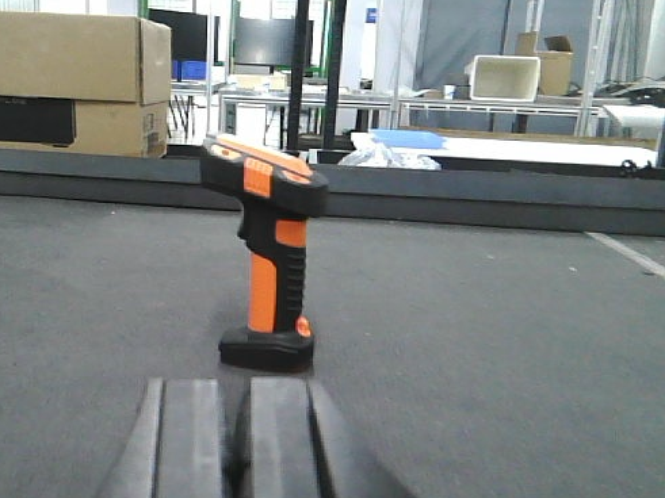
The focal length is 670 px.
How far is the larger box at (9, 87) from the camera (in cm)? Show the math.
True size ≈ 20.7 cm
Edge pixels: (7, 146), (13, 12)
Apparent size = sqrt((13 - 7)^2 + (146 - 12)^2) = 134 px
Distance = focal length * true size / apparent size = 670 * 20.7 / 134 = 103.5 cm
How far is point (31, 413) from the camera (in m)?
0.462
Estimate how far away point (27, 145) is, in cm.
109.0
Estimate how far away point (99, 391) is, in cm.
49.5
